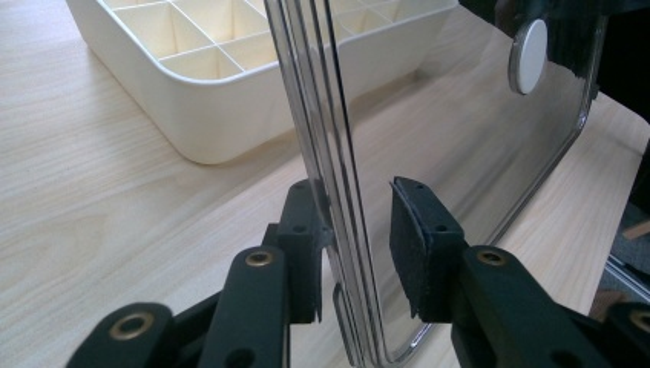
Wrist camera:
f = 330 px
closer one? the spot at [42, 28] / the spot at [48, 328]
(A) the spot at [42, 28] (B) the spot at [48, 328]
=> B
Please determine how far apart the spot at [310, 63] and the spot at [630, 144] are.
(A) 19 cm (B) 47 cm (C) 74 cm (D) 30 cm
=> B
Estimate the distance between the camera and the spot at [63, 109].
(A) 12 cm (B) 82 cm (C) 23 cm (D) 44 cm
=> C
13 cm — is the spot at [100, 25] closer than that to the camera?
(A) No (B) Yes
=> A
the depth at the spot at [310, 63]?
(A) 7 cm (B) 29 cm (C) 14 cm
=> A
